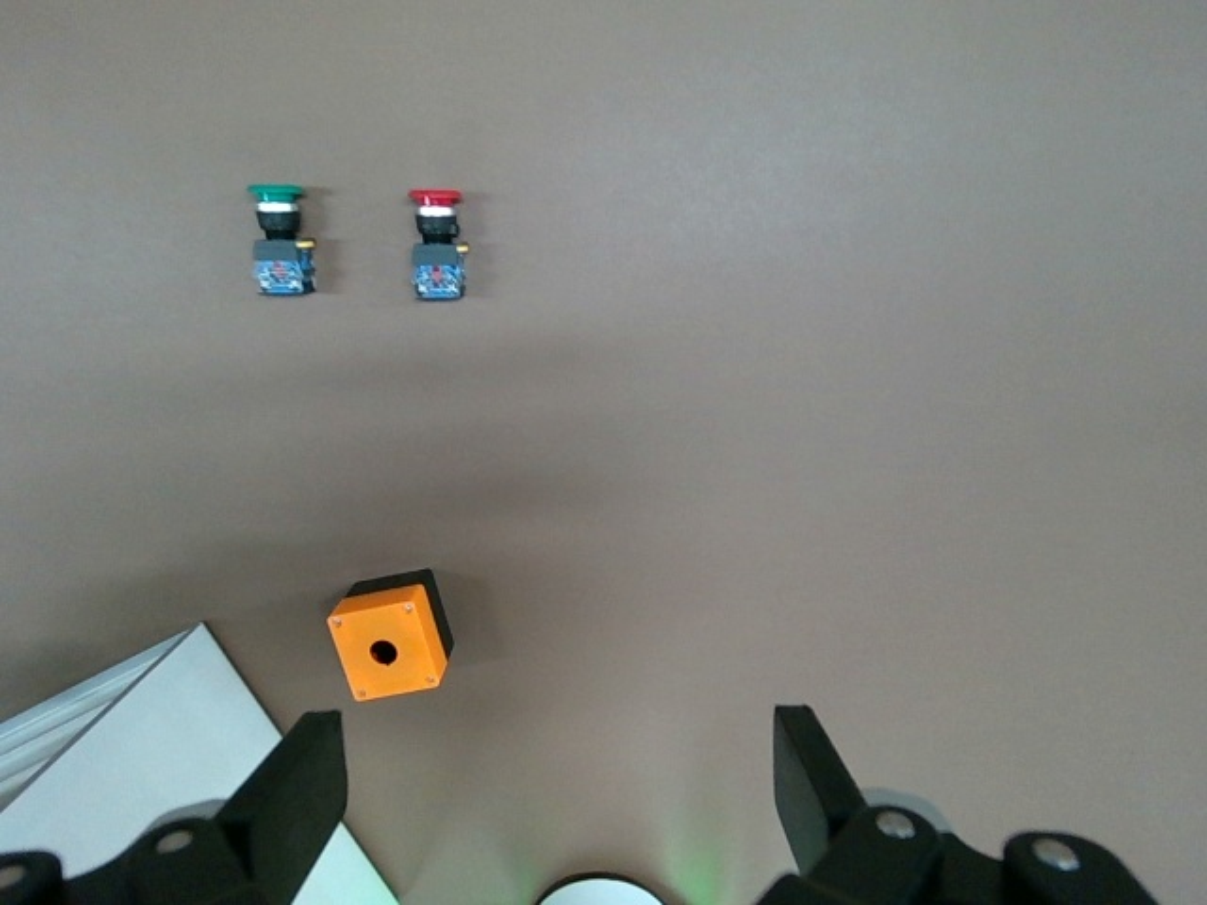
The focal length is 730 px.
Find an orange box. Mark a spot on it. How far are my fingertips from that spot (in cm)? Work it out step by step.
Where the fingertips would meet: pixel (559, 721), depth ~ 16.4 cm
Orange box: pixel (391, 636), depth ~ 57.8 cm
Forward = object depth - fingertip depth = 57.8 - 16.4 = 41.4 cm
Right of the fingertips ~ -16.1 cm
Down from the fingertips ~ 8.4 cm
Total distance = sqrt(forward**2 + right**2 + down**2) = sqrt(41.4**2 + (-16.1)**2 + 8.4**2) = 45.2 cm
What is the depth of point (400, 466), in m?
0.608
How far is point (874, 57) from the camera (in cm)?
52.5
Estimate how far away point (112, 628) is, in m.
0.647
